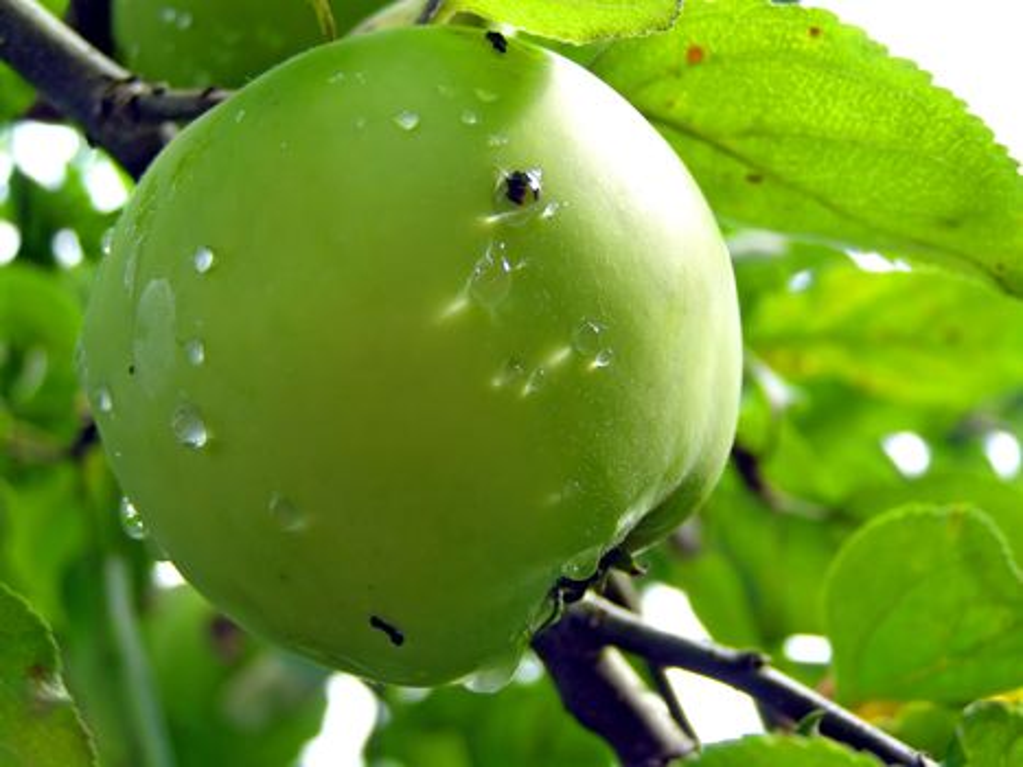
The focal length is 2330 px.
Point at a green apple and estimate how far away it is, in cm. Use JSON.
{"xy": [412, 349], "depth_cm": 24.7}
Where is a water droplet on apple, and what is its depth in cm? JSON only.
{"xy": [154, 336], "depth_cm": 25.8}
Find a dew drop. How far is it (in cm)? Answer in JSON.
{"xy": [491, 277], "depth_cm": 24.8}
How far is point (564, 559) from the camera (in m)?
0.259
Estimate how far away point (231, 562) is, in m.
0.260
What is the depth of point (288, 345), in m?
0.248
